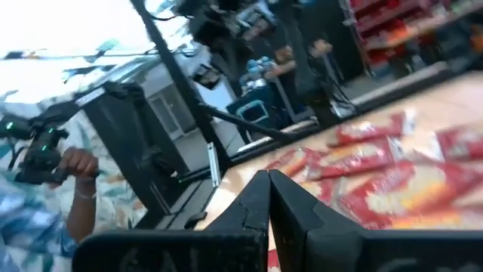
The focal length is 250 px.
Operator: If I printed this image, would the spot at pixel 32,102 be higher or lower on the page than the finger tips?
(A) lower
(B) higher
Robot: (B) higher
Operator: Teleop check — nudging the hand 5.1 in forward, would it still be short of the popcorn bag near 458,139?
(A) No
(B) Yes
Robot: (B) Yes
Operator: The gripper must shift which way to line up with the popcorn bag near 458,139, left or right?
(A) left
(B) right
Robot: (B) right
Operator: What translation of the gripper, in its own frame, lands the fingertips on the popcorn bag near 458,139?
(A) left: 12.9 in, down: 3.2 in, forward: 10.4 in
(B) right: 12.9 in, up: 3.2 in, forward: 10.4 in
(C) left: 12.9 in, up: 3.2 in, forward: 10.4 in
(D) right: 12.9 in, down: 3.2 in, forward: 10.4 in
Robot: (D) right: 12.9 in, down: 3.2 in, forward: 10.4 in
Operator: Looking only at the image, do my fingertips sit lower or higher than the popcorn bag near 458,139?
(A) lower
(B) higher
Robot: (A) lower
